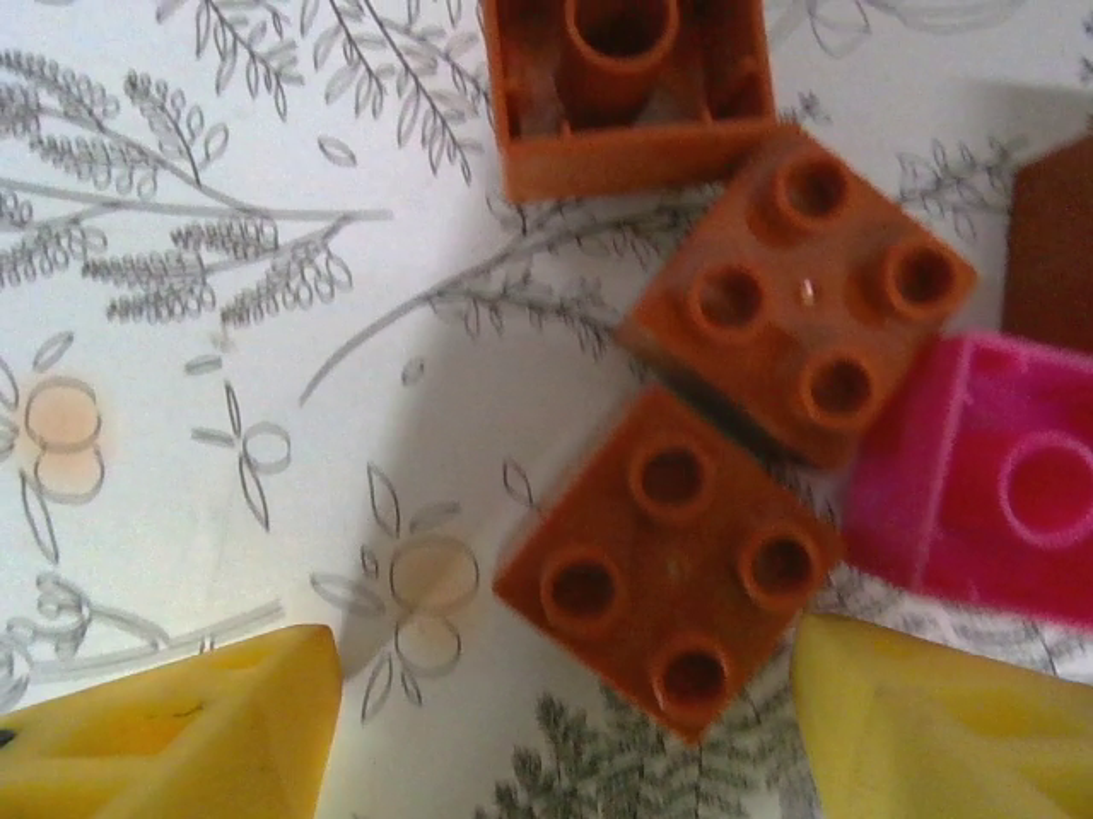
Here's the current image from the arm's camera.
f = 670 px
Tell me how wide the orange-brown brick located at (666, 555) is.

Somewhere near 3.0 centimeters.

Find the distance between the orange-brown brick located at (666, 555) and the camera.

7.7 centimeters from the camera.

